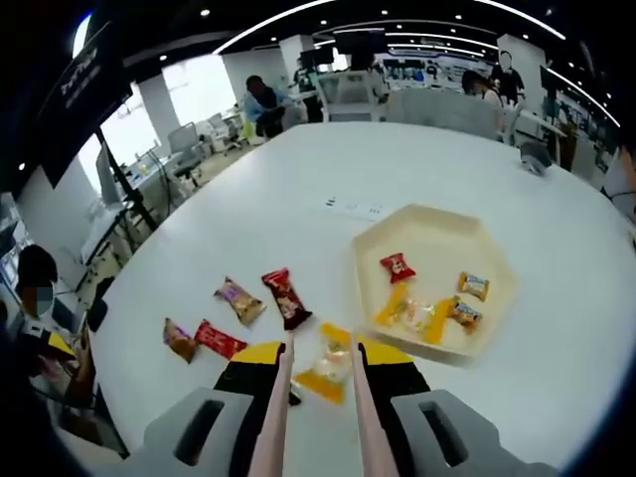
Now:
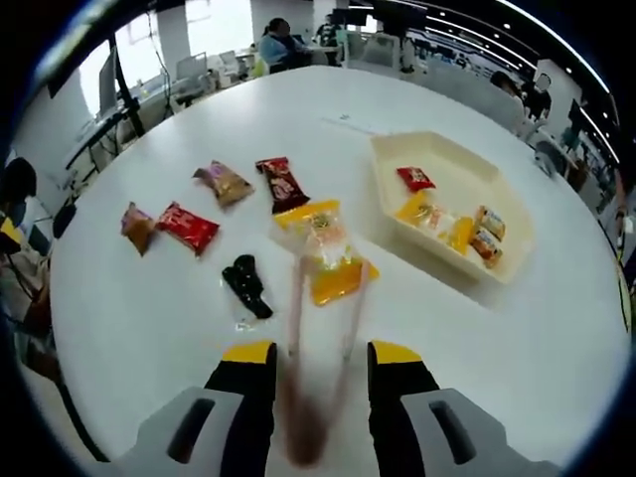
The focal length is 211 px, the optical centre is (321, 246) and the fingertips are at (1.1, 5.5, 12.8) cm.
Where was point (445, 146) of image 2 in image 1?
[425, 214]
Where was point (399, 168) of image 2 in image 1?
[382, 259]
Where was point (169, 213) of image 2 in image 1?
[203, 331]
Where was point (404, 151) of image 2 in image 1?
[386, 233]
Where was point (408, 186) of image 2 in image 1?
[391, 276]
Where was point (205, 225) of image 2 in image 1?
[235, 343]
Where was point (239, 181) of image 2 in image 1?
[253, 301]
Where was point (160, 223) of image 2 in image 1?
[198, 339]
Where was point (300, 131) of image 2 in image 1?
[294, 231]
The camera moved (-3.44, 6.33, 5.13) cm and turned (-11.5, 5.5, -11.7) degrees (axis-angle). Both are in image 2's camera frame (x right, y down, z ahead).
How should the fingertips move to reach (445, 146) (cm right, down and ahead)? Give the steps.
Same point in image 1: (425, 214)
Lens distortion: too large to triangulate
Estimated depth ≈ 22.8 cm
Right of the camera ≈ 16.9 cm
Down from the camera ≈ -13.6 cm
From the fingertips = (right, down, depth) − fingertips = (16.9, -13.6, 22.8) − (1.1, 5.5, 12.8) = (15.8, -19.1, 10.0) cm
Would the fingertips close on that exact spot? no
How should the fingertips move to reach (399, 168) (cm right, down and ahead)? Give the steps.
Same point in image 1: (382, 259)
Lens distortion: too large to triangulate
Estimated depth ≈ 20.9 cm
Right of the camera ≈ 8.6 cm
Down from the camera ≈ -8.5 cm
From the fingertips = (right, down, depth) − fingertips = (8.6, -8.5, 20.9) − (1.1, 5.5, 12.8) = (7.5, -14.0, 8.1) cm
Would the fingertips close on that exact spot? no
